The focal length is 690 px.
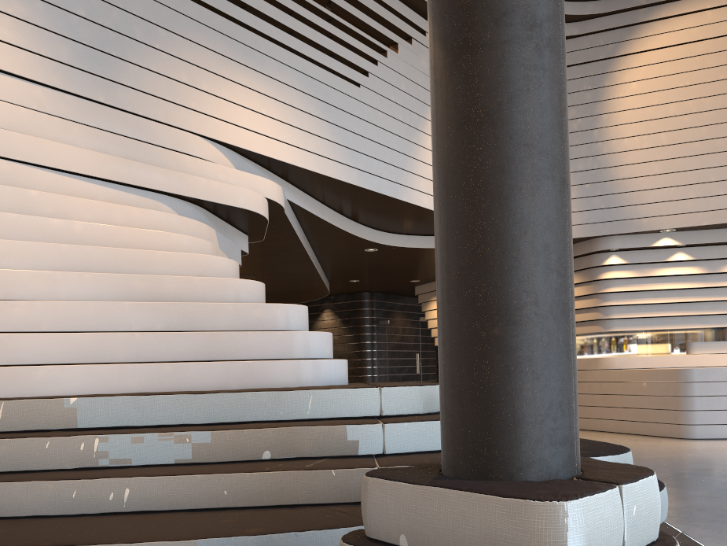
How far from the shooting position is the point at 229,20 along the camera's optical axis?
612 cm

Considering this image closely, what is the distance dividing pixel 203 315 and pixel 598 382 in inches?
294

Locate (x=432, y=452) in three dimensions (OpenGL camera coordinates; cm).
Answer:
(37, -95, -358)

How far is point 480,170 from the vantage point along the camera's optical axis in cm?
182

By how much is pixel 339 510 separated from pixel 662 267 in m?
7.81

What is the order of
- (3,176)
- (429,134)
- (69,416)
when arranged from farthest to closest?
(429,134) → (3,176) → (69,416)

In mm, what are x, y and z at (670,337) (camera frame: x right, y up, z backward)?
(4479, -944, -10054)

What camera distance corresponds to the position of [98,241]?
14.5 ft

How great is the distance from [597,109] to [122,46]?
6610mm

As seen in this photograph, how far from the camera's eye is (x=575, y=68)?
9780 millimetres

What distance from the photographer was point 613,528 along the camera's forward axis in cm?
153

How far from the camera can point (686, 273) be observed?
31.0ft

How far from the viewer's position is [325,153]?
6866 millimetres

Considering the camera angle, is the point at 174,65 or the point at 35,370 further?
the point at 174,65

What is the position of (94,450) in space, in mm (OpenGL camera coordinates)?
(-1306, -857, -3289)

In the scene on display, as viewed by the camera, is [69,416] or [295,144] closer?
[69,416]

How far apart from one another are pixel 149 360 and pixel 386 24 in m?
5.56

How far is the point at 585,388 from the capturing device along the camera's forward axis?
10260mm

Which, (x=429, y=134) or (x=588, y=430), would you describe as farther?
(x=588, y=430)

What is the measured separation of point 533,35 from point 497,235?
0.52 metres

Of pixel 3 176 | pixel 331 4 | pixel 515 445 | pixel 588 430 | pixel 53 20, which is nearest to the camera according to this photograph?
pixel 515 445

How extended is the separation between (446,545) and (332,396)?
2.15m

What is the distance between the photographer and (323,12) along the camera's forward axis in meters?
7.15
